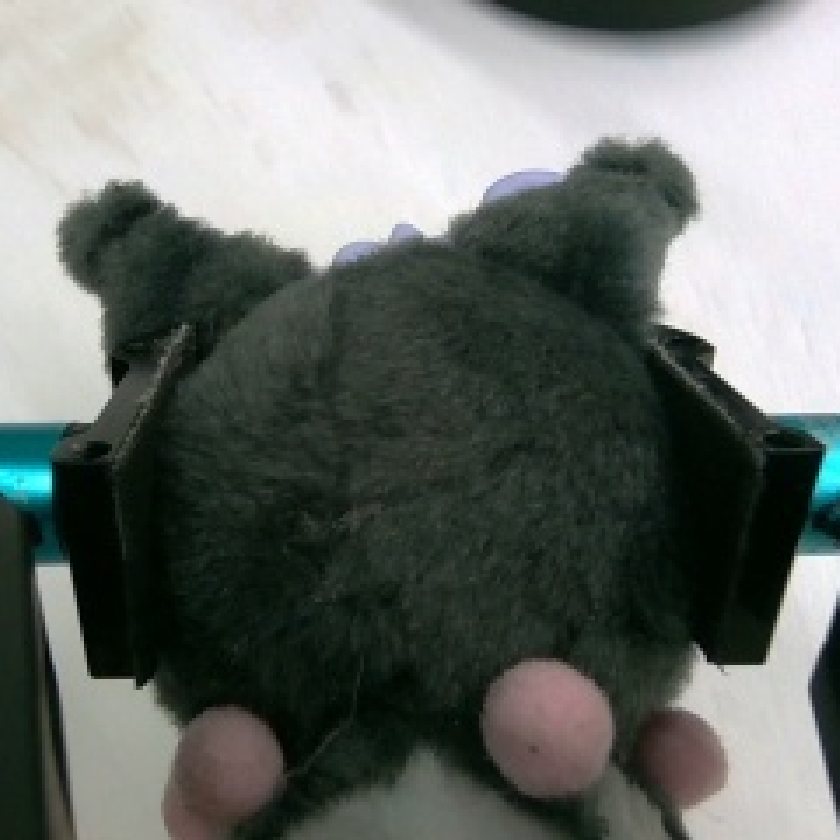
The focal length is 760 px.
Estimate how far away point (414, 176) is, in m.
0.235
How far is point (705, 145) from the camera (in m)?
0.235
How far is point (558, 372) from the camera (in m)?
0.087
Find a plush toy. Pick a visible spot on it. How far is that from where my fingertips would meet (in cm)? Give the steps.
Where the fingertips would meet: pixel (402, 463), depth ≈ 11.2 cm
Plush toy: pixel (428, 551), depth ≈ 7.7 cm
Forward = object depth - fingertip depth = 7.7 - 11.2 = -3.5 cm
Right of the fingertips ≈ 0.0 cm
Down from the fingertips ≈ 0.7 cm
Straight-line distance = sqrt(forward^2 + right^2 + down^2) = sqrt((-3.5)^2 + 0.0^2 + 0.7^2) = 3.6 cm
